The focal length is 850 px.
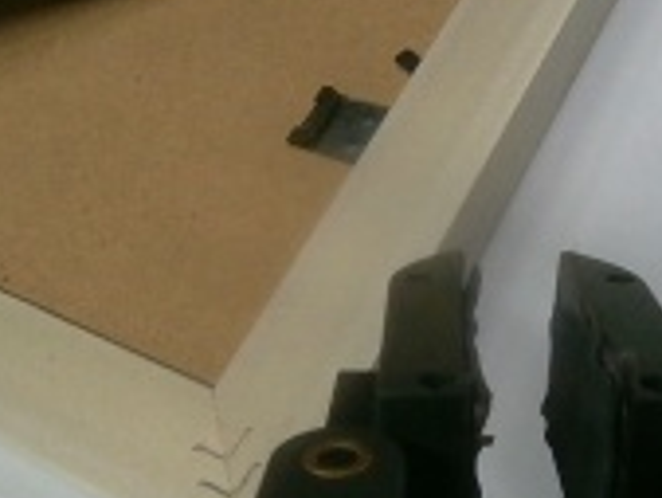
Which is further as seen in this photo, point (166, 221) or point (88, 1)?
point (88, 1)

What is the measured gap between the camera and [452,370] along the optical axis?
0.249ft

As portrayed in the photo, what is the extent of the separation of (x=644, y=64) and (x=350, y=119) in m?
0.063

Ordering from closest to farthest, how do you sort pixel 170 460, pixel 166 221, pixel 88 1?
pixel 170 460 < pixel 166 221 < pixel 88 1

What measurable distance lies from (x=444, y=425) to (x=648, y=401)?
18 millimetres

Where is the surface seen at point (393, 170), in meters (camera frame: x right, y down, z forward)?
(0.011, -0.013, 0.149)

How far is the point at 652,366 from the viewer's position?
0.242 feet

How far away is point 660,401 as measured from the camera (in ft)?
0.227

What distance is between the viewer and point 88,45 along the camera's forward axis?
202 mm

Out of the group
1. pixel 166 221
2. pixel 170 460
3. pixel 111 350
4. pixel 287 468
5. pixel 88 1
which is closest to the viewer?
pixel 287 468

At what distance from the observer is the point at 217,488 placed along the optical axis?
113 mm

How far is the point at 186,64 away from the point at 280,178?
0.136 ft

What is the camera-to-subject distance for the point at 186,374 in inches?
5.37

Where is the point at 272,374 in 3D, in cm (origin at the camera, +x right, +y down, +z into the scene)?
(-0.8, 1.8, 12.5)

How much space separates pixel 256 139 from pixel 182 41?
0.121ft

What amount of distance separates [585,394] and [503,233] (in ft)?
0.264

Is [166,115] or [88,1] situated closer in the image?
[166,115]

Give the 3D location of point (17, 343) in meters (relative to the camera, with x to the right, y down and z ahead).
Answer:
(-0.053, 0.016, 0.152)

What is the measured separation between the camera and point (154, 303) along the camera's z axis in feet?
0.496

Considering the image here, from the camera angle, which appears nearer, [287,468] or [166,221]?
[287,468]

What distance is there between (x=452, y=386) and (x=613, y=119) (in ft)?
0.367

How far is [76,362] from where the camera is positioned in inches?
5.62

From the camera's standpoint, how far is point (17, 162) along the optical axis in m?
0.187
